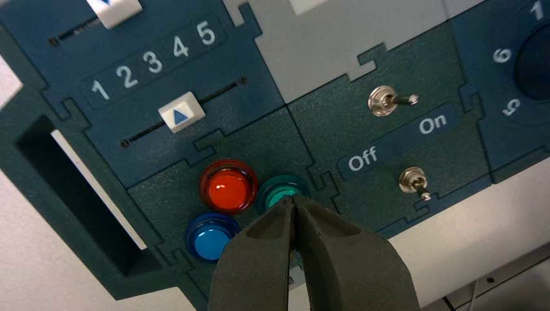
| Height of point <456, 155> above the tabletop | 8.7 cm |
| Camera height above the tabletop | 23.9 cm |
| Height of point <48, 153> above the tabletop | 7.3 cm |
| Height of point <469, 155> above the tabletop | 8.7 cm |
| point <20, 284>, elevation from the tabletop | 0.0 cm |
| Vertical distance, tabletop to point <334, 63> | 8.6 cm |
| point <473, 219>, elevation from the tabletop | 0.0 cm |
